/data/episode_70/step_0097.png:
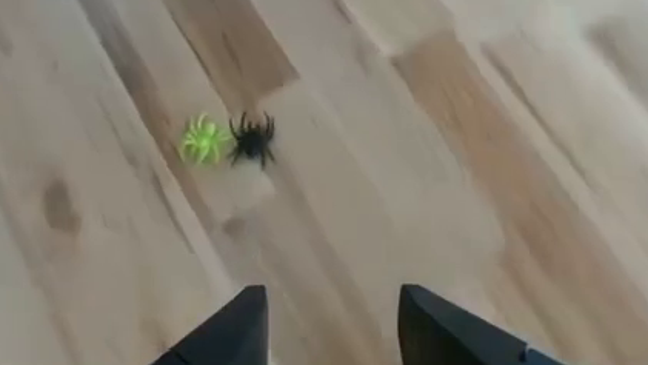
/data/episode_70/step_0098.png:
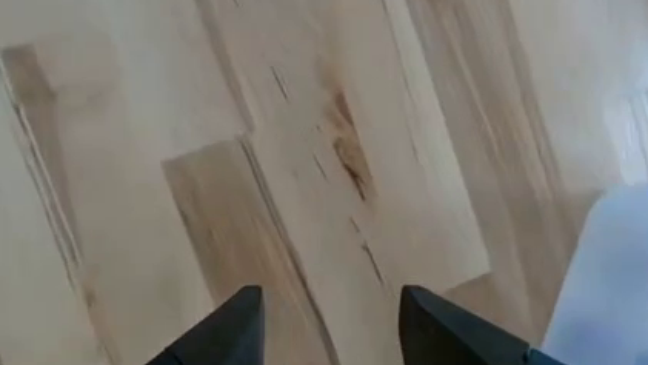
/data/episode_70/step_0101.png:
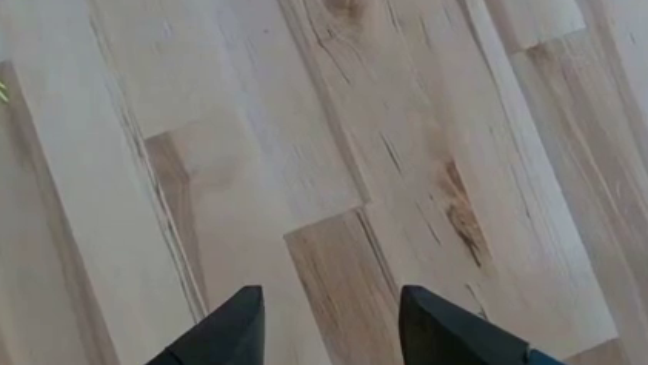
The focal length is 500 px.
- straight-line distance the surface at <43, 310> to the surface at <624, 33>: 30.7cm
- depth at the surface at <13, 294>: 21.1cm
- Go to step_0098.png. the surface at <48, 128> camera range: 20.1cm
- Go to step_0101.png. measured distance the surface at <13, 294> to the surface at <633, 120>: 30.5cm
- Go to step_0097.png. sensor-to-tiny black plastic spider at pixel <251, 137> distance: 27.3cm
